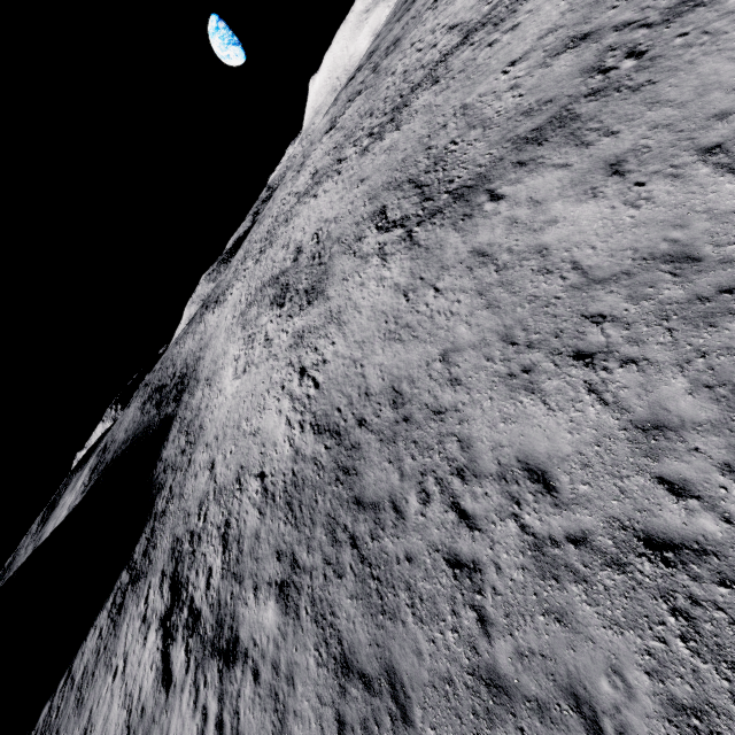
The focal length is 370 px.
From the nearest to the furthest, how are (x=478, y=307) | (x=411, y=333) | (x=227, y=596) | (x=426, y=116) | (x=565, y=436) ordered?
(x=565, y=436)
(x=478, y=307)
(x=411, y=333)
(x=227, y=596)
(x=426, y=116)

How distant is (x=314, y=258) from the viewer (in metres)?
28.2

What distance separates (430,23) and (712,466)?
46.3 meters

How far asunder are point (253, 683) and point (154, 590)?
1286cm

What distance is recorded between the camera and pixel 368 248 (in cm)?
2098

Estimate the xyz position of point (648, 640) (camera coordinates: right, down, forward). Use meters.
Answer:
(4.49, 4.37, 5.88)

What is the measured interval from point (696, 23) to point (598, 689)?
17088mm

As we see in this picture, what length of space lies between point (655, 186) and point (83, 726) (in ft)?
107

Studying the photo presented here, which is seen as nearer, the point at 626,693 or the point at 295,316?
the point at 626,693

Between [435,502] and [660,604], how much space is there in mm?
4873

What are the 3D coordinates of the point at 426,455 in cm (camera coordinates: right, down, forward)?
(174, 259, 1083)

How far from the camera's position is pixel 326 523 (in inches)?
496

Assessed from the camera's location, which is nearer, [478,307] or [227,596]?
[478,307]

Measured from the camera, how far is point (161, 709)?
14.6 metres

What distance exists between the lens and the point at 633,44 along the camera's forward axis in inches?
485

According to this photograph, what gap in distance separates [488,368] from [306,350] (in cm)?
1234

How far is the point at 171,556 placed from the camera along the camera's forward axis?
21.7 m

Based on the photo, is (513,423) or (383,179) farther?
(383,179)

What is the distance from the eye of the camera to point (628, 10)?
1323 cm

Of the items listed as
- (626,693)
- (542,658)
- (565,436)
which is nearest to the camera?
(626,693)

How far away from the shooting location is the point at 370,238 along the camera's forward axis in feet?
70.3

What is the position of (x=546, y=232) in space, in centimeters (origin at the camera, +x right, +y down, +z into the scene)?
(555, -420, 1143)

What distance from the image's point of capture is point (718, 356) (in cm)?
692
